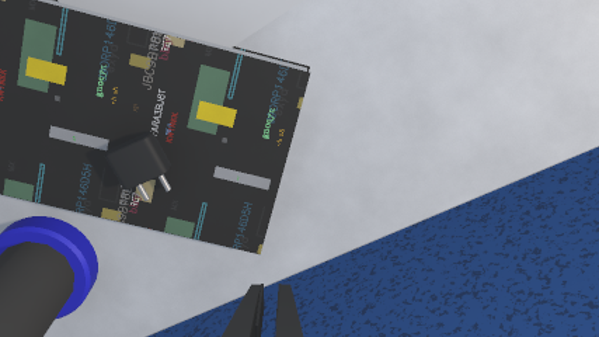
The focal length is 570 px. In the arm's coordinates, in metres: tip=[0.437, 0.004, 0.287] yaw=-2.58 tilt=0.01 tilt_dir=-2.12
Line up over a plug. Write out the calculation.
Plug: pixel (139, 163)
Where the gripper would land: (290, 80)
Error right in the image ≈ -0.113 m
Error up in the image ≈ -0.059 m
Image right, in the arm's axes = (cos(yaw), sin(yaw)) = (cos(-2.58), sin(-2.58)) = (-0.846, -0.533)
Image up, in the arm's axes = (-sin(yaw), cos(yaw)) = (0.533, -0.846)
Move = error right · image right + error up · image up = -0.113 · (-0.846, -0.533) + (-0.059) · (0.533, -0.846) = (0.064, 0.110) m
Goal = tip + move = (0.437, 0.004) + (0.064, 0.110) = (0.501, 0.114) m
Distance to move = √(0.064² + 0.110²) = 0.127 m
Already lined up (within 0.02 m)? 0.127 ≥ 0.02, so no
